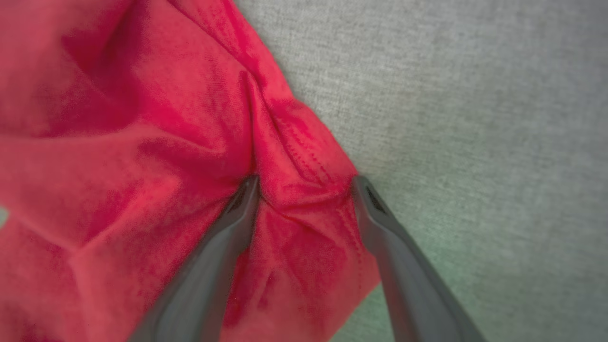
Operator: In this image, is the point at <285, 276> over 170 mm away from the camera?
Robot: no
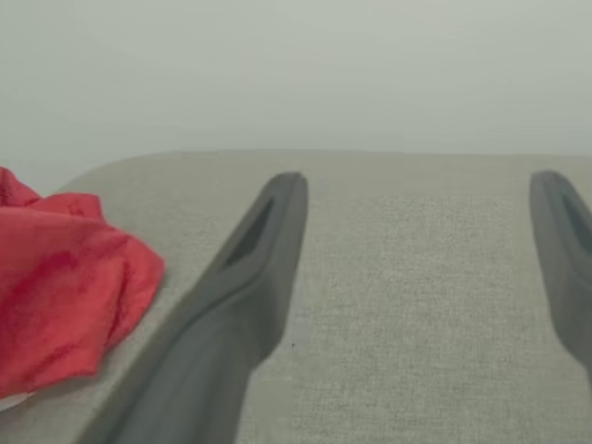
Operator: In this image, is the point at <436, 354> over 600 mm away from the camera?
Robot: no
